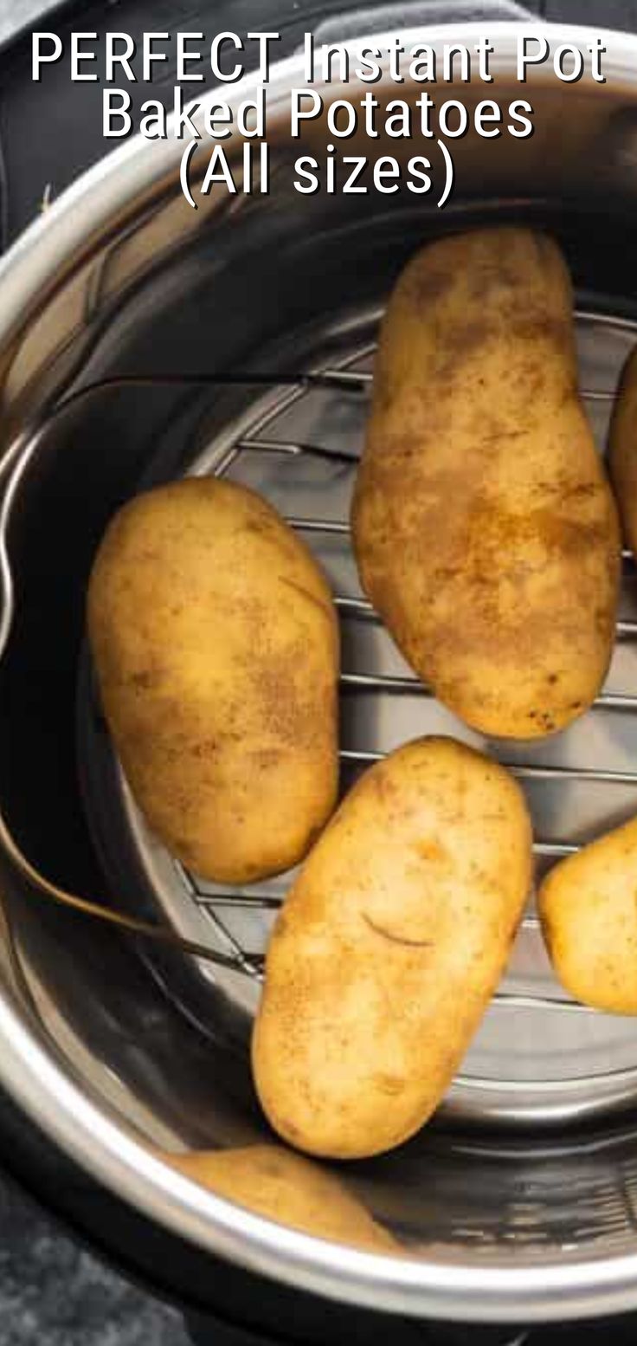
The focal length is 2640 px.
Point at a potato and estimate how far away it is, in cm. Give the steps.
Pixel: (489, 486)
Endpoints: (466, 236), (510, 736)
Span in pixels = √((510 - 466)² + (736 - 236)²) = 502 px
Real span ≈ 12.0 cm
Depth = focal length × real span / span in pixels = 2640 × 12.0 / 502 = 63.1 cm
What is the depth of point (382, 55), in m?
0.57
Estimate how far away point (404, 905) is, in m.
0.62
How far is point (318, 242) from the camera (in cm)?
68.0
